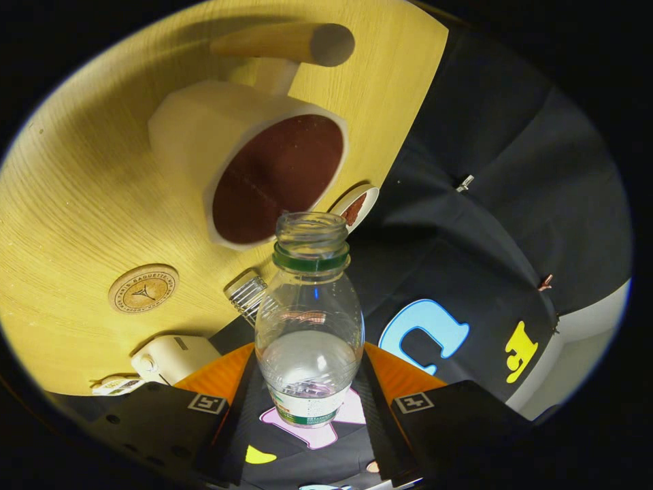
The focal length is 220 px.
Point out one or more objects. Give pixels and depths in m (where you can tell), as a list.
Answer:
- bottle (308, 319): 0.094 m
- cup (251, 160)
- wooden table (67, 205)

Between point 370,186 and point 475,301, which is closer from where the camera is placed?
point 370,186

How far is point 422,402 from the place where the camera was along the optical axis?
0.060m

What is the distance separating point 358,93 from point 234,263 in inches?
13.54

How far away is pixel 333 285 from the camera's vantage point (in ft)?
0.316

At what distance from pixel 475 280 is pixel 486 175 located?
19.34 inches

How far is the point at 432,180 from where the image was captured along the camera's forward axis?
33.21 inches

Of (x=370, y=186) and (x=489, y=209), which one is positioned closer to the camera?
(x=370, y=186)

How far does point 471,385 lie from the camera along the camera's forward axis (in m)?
0.063

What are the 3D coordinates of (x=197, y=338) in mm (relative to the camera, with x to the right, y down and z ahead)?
(-268, 224, 372)

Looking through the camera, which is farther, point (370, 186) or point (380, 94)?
point (370, 186)

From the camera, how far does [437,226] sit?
2.644ft

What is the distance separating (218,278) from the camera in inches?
12.90

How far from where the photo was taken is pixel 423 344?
1.951ft

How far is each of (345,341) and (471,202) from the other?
99.8 centimetres

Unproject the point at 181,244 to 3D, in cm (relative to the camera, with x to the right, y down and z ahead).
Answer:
(-15.8, -0.2, 20.8)

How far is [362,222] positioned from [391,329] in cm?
41.7

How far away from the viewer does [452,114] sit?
2.031ft
